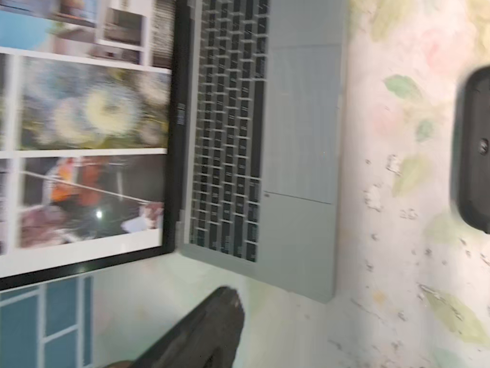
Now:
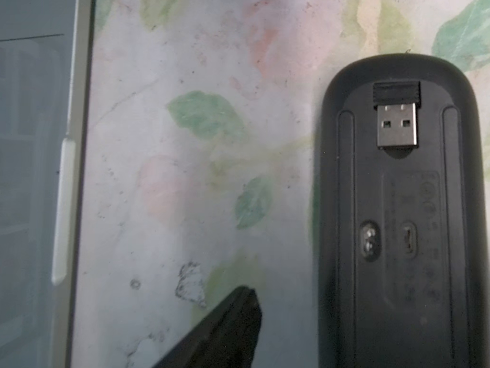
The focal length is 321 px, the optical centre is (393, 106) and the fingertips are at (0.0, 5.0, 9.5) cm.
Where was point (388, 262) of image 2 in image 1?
out of view
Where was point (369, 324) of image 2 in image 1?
[480, 178]
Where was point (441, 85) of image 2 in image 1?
out of view
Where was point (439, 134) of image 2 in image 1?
out of view
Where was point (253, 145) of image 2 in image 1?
[425, 102]
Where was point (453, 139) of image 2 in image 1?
out of view
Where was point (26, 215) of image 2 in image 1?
[323, 126]
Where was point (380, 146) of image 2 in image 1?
out of view
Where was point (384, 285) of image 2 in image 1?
[488, 165]
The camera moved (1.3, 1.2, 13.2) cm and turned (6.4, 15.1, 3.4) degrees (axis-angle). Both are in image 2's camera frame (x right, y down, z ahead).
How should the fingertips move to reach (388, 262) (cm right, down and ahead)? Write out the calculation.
Same point in image 1: out of view, so can't triangulate
Depth ≈ 9.2 cm
Right of the camera ≈ -0.2 cm
Down from the camera ≈ 4.1 cm
Offset = (right, down, depth) - fingertips = (-0.2, 4.1, 9.2) - (0.0, 5.0, 9.5) = (-0.2, -0.9, -0.3) cm
Between the fingers? yes
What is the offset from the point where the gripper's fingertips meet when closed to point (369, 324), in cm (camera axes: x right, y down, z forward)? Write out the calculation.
Same point in image 1: (480, 178)
Lens distortion: small
With the camera's turn undone = (480, 178) rotated by (-6.4, -15.1, -3.4) degrees = (400, 211)
Parallax in y = 211 - 324 = -113 px
Pixels from centre = 211 - 106 = 105 px
Depth = (focal length · move down - pixels from centre · move ahead) / parallax = (321 · 1.2 - 105 · 13.2) / (-113) = (385.2 - 1386) / (-113) = -1000.8 / (-113) = 8.9 cm
Right of the camera ≈ -0.7 cm
Down from the camera ≈ 5.6 cm
Offset = (right, down, depth) - fingertips = (-0.7, 5.6, 8.9) - (0.0, 5.0, 9.5) = (-0.7, 0.6, -0.6) cm
Between the fingers? yes
